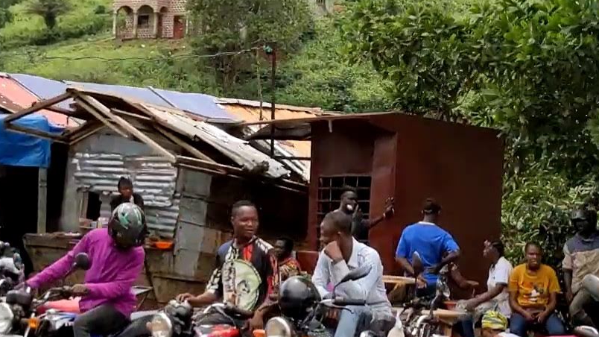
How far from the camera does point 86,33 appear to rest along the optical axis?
55470mm

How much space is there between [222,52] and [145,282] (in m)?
24.3

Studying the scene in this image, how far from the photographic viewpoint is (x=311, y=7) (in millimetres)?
43337

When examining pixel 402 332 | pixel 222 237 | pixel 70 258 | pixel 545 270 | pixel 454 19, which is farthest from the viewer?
pixel 222 237

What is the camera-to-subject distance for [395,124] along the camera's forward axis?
12089 millimetres

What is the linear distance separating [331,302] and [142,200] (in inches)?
296

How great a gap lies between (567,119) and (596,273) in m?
1.39

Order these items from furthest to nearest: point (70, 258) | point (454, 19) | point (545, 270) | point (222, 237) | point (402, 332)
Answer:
point (222, 237)
point (454, 19)
point (545, 270)
point (70, 258)
point (402, 332)

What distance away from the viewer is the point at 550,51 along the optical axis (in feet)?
32.0

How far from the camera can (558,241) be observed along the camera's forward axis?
43.8 ft

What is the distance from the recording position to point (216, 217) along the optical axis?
13.9 meters

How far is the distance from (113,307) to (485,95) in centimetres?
455

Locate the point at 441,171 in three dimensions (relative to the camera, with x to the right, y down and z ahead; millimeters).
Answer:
(1505, 38, 12582)

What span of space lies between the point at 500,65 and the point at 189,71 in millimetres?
29433

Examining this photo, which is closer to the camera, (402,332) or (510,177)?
(402,332)

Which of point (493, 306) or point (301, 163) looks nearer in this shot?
point (493, 306)

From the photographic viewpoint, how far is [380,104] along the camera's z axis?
30785 mm

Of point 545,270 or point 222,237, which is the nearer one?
point 545,270

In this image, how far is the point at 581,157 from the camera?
10.6m

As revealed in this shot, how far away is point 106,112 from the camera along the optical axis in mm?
14541

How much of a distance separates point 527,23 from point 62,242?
6888mm

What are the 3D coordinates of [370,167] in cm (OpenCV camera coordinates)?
(75, -1, 1257)

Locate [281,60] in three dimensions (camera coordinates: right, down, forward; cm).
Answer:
(-57, -359, 3955)
